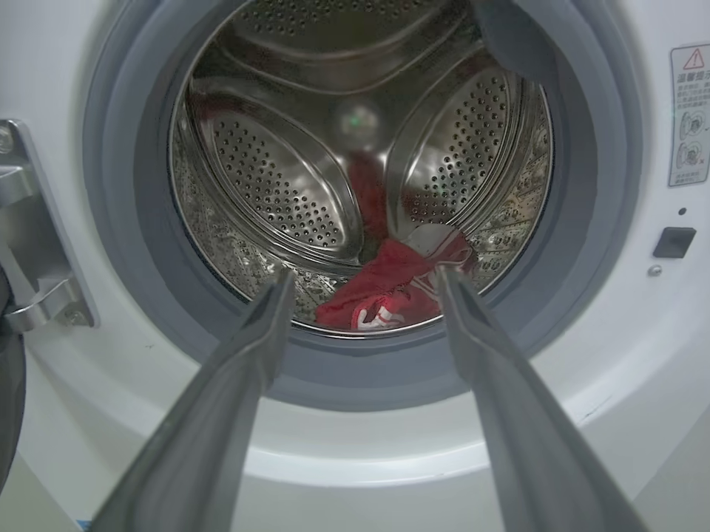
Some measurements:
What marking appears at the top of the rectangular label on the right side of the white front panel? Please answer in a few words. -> A red warning triangle.
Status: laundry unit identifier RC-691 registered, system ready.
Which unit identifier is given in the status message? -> The unit identifier given in the status message is RC-691.
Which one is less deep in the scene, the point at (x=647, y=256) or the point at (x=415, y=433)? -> point at (x=647, y=256)
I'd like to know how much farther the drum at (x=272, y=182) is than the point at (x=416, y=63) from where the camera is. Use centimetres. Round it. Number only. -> 11
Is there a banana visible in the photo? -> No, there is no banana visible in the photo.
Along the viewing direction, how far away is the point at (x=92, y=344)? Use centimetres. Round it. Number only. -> 29
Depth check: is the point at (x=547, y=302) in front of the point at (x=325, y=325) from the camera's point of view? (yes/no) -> Yes
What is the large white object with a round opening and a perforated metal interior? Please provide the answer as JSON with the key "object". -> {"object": "washing machine"}
